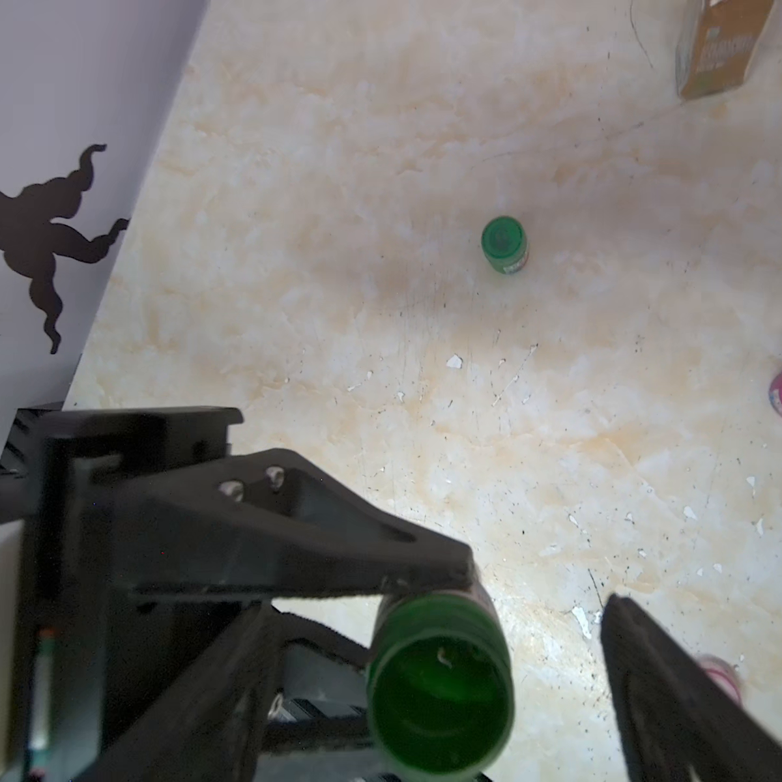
The green paint jar at x=505, y=242 is located 281 mm from the end effector's fingertips.
